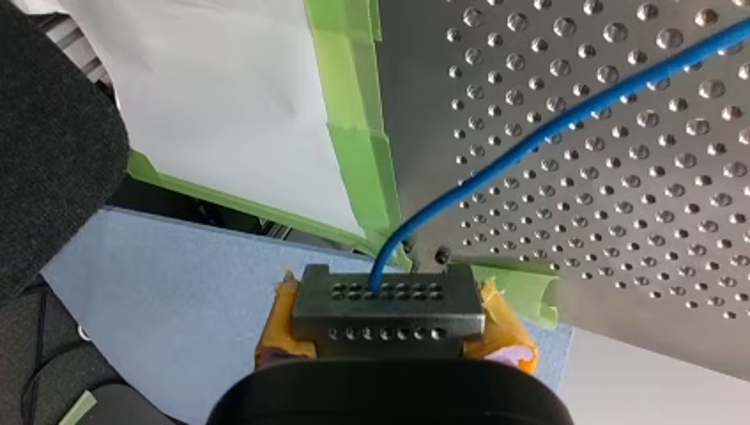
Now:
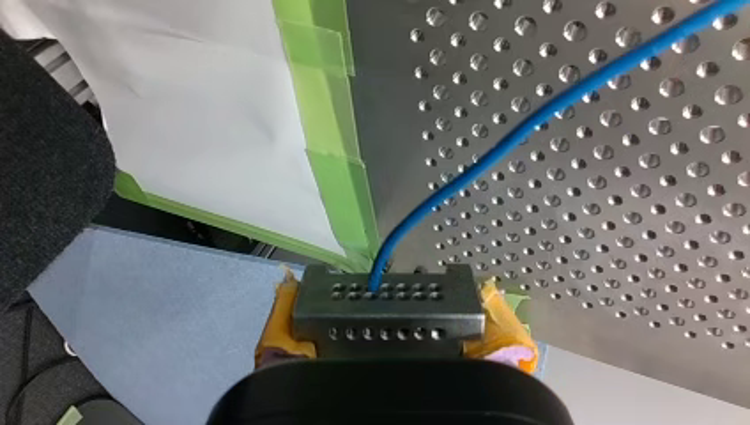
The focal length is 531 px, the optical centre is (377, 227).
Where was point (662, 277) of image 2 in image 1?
[703, 254]
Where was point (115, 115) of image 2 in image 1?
[129, 93]
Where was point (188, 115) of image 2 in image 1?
[204, 91]
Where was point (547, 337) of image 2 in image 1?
[575, 318]
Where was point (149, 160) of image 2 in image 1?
[164, 139]
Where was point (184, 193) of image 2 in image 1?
[200, 174]
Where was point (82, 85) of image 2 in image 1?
[94, 63]
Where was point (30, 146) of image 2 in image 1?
[43, 124]
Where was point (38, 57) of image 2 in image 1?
[49, 33]
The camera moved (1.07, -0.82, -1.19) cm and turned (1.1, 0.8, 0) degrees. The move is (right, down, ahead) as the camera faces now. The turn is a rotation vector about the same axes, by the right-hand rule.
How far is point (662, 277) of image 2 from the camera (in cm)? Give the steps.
Same point in image 1: (703, 254)
Lens distortion: small
With the camera's turn undone = (703, 254) rotated by (-1.1, -0.8, 0) degrees = (693, 264)
Parallax in x = 693 - 662 = 31 px
Pixels from centre = 693 - 377 = 316 px
Depth = (focal length × move right - pixels from centre × move ahead) / parallax = (531 × 1.07 - 316 × (-1.19)) / 31 = (568.17 - (-376.04)) / 31 = 944.21 / 31 = 30.5 cm
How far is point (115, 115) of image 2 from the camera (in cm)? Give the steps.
Same point in image 1: (129, 93)
Lens distortion: small
With the camera's turn undone = (129, 93) rotated by (-1.1, -0.8, 0) degrees = (121, 103)
Parallax in y = 103 - 115 = -12 px
Pixels from centre = 103 - 227 = -124 px
Depth = (focal length × move down - pixels from centre × move ahead) / parallax = (531 × (-0.82) - (-124) × (-1.19)) / (-12) = (-435.42 - 147.56) / (-12) = -582.98 / (-12) = 48.6 cm
